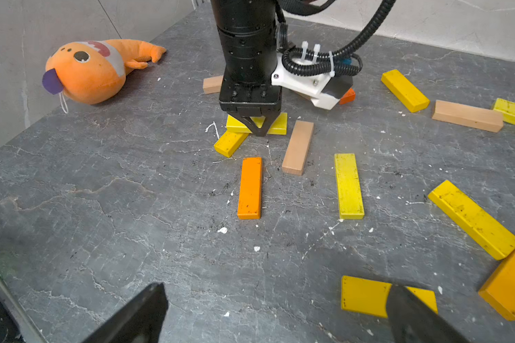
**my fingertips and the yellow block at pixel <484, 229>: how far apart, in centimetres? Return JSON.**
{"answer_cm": 28.8}

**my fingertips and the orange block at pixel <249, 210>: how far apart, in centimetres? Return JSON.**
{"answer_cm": 20.9}

